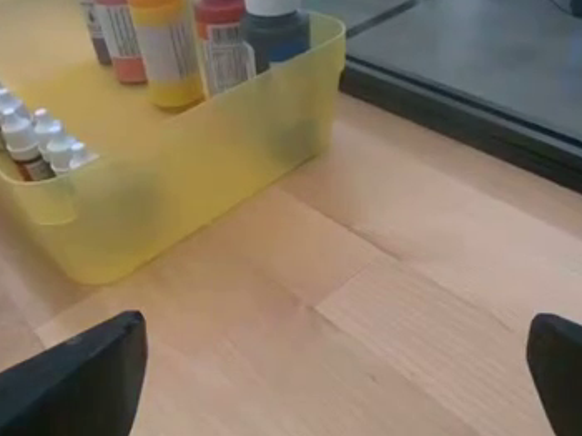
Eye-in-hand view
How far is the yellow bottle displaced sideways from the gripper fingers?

Left 8.8cm

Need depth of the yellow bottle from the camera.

31.1cm

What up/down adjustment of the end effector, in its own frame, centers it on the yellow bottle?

Up 8.6cm

